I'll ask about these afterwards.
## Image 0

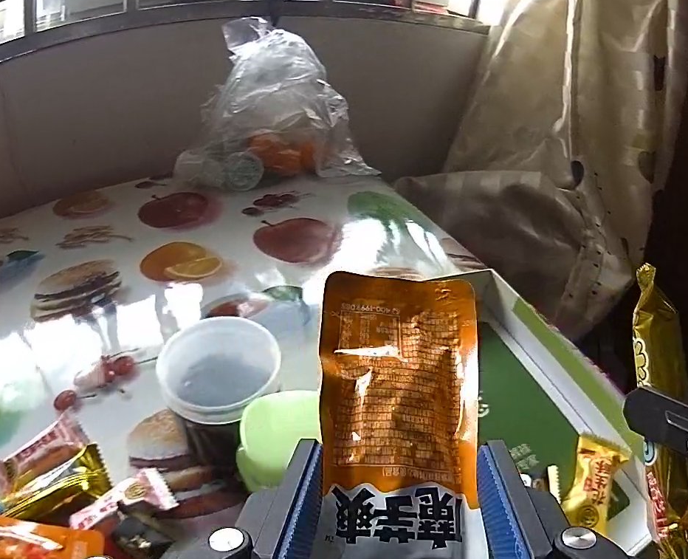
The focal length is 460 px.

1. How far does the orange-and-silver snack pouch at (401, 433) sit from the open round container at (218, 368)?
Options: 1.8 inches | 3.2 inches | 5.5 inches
5.5 inches
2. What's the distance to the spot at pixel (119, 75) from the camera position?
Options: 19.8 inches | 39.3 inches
19.8 inches
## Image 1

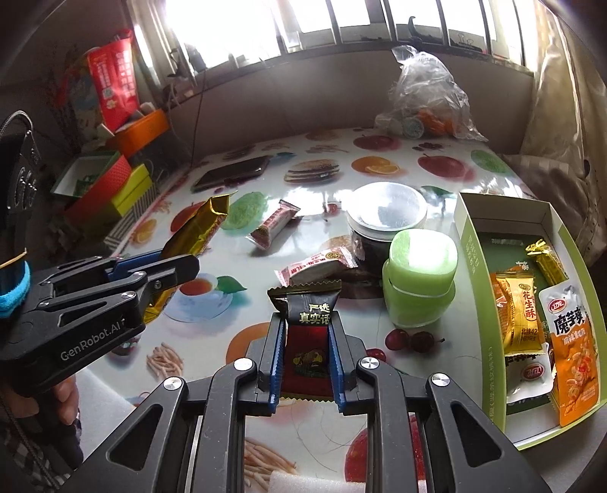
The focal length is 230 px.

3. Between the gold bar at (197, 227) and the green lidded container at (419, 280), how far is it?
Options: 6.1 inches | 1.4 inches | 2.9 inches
6.1 inches
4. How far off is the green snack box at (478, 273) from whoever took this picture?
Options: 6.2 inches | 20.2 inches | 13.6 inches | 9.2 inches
6.2 inches
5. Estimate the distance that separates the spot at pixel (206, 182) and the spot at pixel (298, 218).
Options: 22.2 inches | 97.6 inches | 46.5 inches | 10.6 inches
10.6 inches
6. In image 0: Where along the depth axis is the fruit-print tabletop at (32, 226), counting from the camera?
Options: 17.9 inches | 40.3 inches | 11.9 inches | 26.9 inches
17.9 inches
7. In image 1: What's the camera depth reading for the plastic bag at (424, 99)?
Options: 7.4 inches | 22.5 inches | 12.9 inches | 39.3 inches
12.9 inches
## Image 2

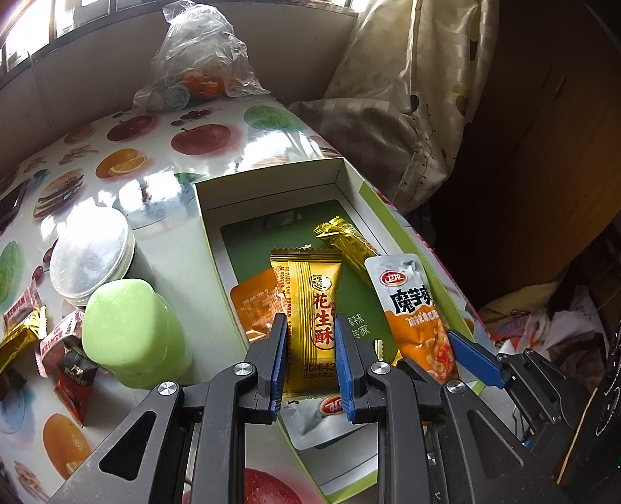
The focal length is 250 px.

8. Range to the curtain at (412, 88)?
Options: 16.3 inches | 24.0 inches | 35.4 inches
16.3 inches
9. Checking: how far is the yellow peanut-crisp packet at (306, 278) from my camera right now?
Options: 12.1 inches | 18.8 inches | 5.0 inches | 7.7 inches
5.0 inches
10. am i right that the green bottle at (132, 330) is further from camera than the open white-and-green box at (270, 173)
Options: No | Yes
No
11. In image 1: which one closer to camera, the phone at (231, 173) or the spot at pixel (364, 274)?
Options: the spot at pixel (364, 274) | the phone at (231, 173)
the spot at pixel (364, 274)
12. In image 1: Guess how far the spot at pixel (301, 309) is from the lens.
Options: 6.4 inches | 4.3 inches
4.3 inches
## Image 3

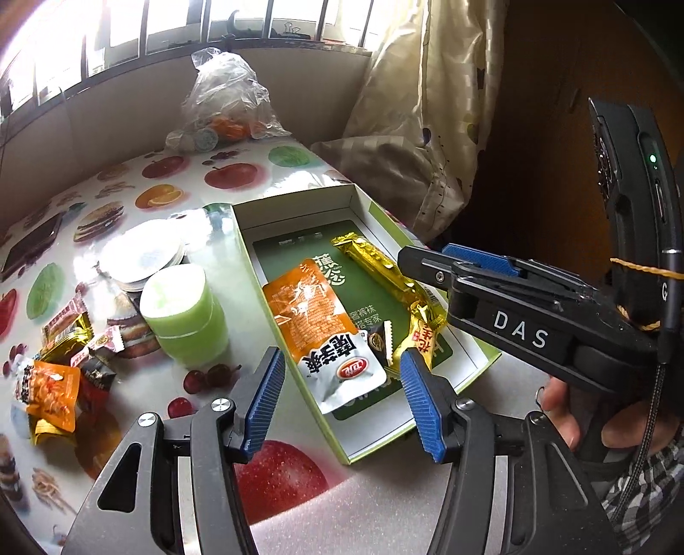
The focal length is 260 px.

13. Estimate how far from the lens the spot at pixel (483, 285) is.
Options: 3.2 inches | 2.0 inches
3.2 inches
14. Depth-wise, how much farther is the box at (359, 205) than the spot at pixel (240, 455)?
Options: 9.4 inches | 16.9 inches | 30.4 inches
9.4 inches
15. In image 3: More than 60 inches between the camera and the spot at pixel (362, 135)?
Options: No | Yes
No
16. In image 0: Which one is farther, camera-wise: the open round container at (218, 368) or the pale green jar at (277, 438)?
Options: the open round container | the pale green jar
the open round container
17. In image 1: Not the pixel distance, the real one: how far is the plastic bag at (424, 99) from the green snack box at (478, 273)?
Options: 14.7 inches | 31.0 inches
14.7 inches
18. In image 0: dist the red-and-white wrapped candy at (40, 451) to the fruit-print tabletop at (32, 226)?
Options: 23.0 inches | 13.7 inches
13.7 inches
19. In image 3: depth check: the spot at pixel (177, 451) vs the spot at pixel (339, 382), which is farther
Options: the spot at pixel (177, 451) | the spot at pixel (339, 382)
the spot at pixel (339, 382)
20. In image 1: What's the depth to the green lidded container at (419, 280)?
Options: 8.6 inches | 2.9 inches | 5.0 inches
5.0 inches
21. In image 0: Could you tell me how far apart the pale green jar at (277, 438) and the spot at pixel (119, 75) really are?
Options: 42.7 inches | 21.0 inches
21.0 inches
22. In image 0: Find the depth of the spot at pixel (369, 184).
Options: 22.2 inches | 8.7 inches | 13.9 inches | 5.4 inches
22.2 inches
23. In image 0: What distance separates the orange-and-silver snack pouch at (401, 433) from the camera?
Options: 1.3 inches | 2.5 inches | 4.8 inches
4.8 inches
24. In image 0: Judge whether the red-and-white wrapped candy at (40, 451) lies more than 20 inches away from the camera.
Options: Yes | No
No
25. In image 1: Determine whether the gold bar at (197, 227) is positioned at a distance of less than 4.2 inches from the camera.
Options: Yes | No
No
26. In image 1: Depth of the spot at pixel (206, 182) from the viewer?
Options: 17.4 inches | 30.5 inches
17.4 inches
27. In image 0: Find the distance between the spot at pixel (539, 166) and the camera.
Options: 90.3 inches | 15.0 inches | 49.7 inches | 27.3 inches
27.3 inches
